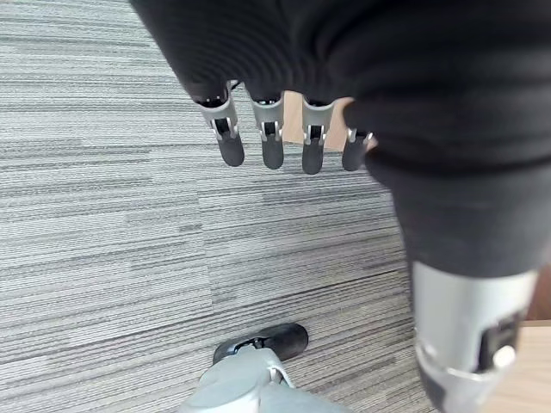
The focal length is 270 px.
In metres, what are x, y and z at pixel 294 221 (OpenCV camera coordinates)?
(0.028, -0.001, 0.582)

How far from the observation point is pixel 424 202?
2.38 inches

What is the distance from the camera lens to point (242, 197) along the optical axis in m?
0.569

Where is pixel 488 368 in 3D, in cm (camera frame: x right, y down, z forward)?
(5.6, 4.0, 7.3)

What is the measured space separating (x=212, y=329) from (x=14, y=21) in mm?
790

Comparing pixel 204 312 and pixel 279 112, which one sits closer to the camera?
pixel 279 112

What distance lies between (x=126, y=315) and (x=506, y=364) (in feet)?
1.672

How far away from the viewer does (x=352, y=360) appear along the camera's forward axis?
1.719 ft

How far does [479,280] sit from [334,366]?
0.521 metres

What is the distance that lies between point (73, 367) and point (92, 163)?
35.5 centimetres

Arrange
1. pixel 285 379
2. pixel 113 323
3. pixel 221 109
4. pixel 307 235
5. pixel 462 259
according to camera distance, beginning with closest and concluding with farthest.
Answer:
pixel 462 259 → pixel 221 109 → pixel 285 379 → pixel 113 323 → pixel 307 235

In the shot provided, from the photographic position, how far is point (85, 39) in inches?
23.69

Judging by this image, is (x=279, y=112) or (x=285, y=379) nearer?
(x=279, y=112)

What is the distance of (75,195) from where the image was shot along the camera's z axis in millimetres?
492

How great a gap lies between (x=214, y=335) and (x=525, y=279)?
1.586 feet

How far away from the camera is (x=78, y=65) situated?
57.7cm

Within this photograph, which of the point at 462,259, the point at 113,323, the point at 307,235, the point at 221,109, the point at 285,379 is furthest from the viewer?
the point at 307,235

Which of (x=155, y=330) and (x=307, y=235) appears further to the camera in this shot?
(x=307, y=235)

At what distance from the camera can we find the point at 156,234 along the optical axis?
50.1 cm

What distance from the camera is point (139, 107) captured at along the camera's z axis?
58.1 centimetres

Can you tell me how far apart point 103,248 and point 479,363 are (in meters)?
0.543

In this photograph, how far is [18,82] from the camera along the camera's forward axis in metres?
0.534

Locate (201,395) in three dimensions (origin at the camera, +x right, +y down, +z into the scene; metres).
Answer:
(-0.068, 0.145, 0.226)
